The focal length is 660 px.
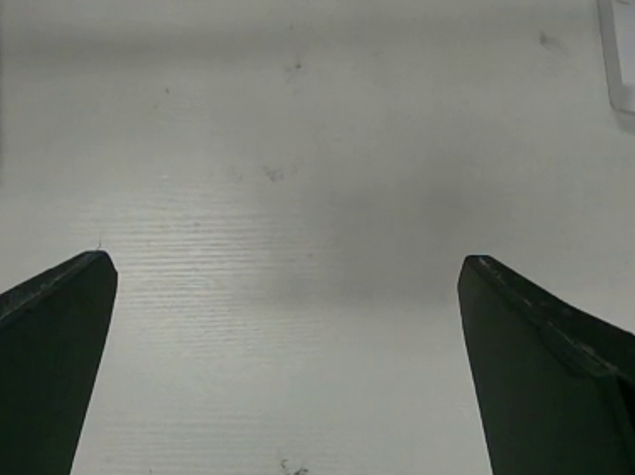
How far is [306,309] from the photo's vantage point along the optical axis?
415mm

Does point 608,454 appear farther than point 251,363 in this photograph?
No

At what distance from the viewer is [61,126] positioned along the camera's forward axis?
44.7 centimetres

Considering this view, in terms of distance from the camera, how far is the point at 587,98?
1.564 ft

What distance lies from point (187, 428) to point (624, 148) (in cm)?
35.0

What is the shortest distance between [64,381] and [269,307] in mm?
292

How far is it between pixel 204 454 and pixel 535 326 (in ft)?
1.05

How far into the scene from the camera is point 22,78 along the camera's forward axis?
45.8 cm

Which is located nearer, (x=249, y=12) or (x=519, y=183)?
(x=519, y=183)

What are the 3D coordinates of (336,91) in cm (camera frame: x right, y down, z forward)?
(1.4, -10.5, 46.8)

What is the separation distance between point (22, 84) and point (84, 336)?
38.5 cm

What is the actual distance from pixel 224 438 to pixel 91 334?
268 mm

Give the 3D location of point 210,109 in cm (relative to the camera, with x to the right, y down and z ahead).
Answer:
(-7.5, -9.0, 45.8)

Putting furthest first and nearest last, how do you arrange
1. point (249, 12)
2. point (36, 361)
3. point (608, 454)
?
point (249, 12)
point (36, 361)
point (608, 454)

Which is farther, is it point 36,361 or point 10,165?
point 10,165

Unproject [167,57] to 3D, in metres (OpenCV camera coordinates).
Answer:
(-0.110, -0.131, 0.470)

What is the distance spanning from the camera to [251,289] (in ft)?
1.37

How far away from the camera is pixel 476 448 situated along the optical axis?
393 millimetres

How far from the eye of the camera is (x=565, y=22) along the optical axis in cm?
49.9

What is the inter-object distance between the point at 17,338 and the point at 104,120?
0.38 m

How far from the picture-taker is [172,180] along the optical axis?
1.438ft

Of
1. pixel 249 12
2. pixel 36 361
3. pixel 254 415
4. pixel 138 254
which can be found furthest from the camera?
pixel 249 12

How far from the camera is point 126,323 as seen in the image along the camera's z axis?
1.333 ft
